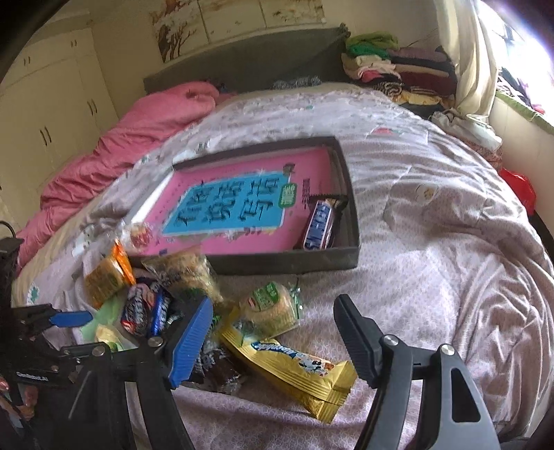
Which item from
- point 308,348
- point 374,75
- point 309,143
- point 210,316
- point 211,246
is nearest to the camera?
point 210,316

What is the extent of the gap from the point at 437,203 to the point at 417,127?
36.2 cm

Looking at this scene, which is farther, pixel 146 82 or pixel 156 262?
pixel 146 82

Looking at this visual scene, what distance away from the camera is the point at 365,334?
0.074m

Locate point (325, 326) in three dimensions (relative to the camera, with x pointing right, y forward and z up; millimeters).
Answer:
(36, 135, -58)

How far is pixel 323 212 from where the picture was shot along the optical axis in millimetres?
186

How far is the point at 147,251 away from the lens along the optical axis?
0.781ft

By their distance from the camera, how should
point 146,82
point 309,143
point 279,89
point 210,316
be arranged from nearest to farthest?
1. point 210,316
2. point 309,143
3. point 279,89
4. point 146,82

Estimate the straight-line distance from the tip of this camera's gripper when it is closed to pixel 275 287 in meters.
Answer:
0.019

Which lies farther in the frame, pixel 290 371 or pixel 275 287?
pixel 275 287

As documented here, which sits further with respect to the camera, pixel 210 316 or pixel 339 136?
pixel 339 136

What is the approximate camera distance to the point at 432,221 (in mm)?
189

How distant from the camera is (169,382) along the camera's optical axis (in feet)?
0.181

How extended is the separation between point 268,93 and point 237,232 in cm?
159.6

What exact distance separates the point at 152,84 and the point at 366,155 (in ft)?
8.490

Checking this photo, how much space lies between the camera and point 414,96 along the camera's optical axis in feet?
3.333

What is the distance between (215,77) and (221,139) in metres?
1.763

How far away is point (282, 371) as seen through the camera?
0.357 ft

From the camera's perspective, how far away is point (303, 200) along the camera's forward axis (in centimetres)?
23.6

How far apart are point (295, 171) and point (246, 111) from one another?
613 millimetres

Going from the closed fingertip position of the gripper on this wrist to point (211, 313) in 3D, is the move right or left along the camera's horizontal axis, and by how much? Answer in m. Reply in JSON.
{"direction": "left", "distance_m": 0.036}

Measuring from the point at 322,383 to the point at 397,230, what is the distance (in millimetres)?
167

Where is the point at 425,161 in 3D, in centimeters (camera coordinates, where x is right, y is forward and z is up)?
(21.9, 23.4, 11.7)

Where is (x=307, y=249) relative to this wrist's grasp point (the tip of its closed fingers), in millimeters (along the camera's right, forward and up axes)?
(25, 36, 31)

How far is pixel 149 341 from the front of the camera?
0.226ft

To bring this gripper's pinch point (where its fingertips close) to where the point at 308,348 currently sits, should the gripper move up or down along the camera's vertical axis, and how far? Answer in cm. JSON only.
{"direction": "down", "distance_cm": 3.6}

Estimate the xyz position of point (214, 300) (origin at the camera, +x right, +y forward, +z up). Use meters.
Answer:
(-0.048, 0.164, -0.048)
